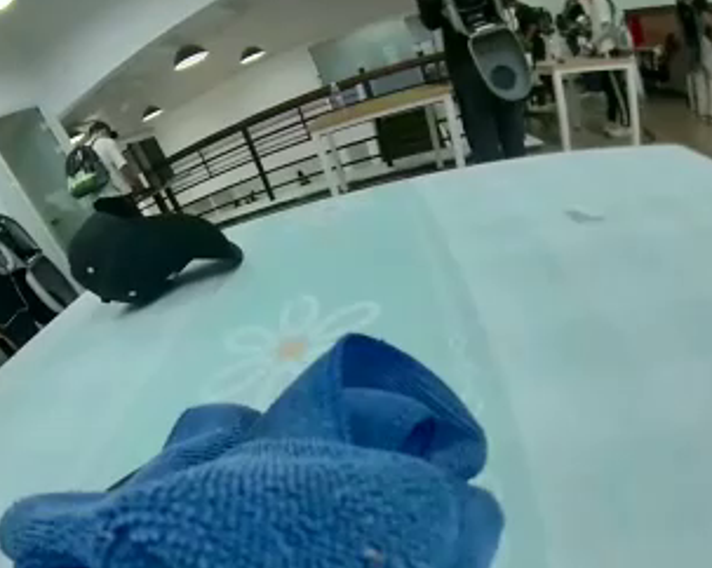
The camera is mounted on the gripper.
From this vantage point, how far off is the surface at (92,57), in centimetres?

Approximately 291.8cm.

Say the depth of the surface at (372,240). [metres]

Approximately 0.432m.

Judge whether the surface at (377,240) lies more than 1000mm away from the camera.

Nope.

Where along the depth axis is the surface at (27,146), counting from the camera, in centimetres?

Approximately 277.2cm.

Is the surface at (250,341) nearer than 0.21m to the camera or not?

Nope.

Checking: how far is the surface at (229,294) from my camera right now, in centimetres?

Approximately 39.8cm.

